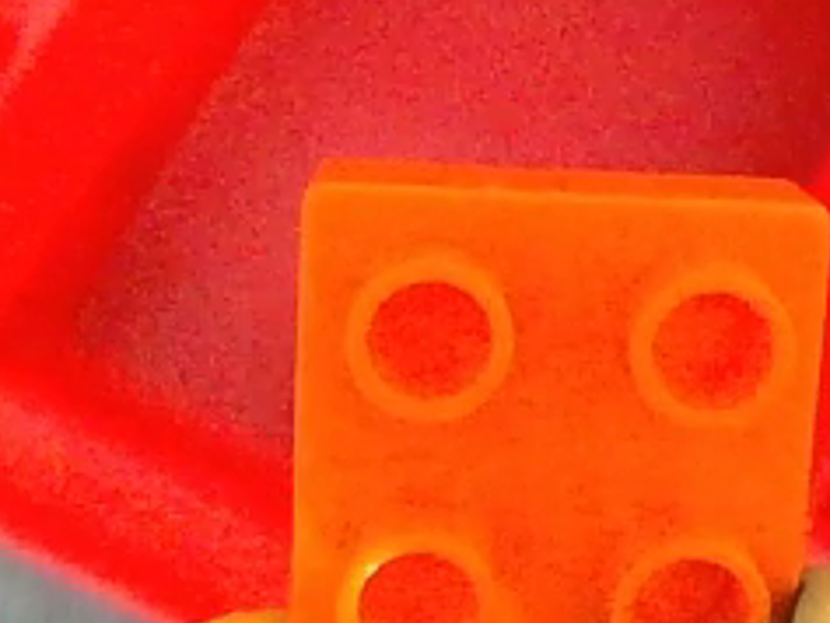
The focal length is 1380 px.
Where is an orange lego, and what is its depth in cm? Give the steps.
Position in the image: (558, 369)
Edges: (291, 578), (788, 599)
Size in pixels = √((788 - 291)² + (599 - 578)²) = 497 px
True size ≈ 3.0 cm
Distance from the camera = focal length · true size / size in pixels = 1380 · 3.0 / 497 = 8.3 cm
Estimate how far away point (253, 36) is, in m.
0.24
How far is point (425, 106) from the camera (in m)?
0.24
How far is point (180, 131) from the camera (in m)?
0.23
